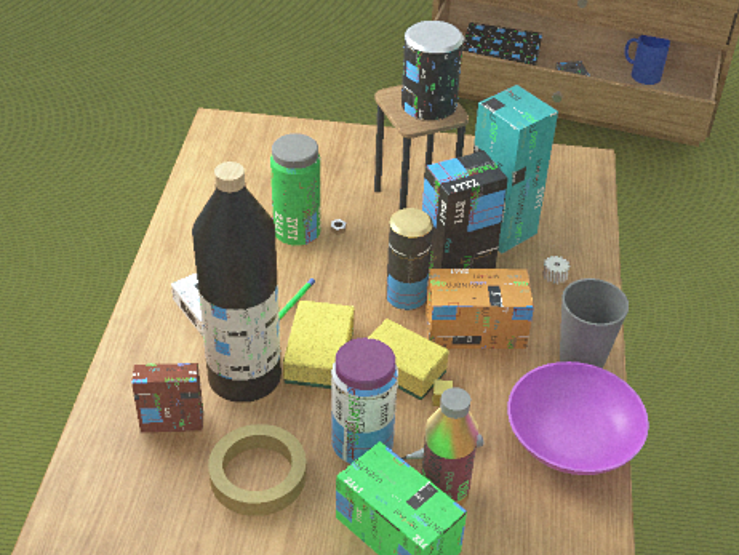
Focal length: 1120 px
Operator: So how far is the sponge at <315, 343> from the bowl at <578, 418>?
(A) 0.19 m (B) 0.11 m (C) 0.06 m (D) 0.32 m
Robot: (D) 0.32 m
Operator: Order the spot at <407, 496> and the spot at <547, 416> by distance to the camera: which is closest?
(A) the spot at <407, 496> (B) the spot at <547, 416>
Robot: (A) the spot at <407, 496>
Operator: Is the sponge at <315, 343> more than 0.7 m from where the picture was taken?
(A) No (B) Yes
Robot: (B) Yes
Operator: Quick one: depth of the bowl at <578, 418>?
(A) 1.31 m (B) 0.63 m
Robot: (A) 1.31 m
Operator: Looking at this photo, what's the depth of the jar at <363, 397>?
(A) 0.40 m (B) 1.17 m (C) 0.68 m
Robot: (B) 1.17 m
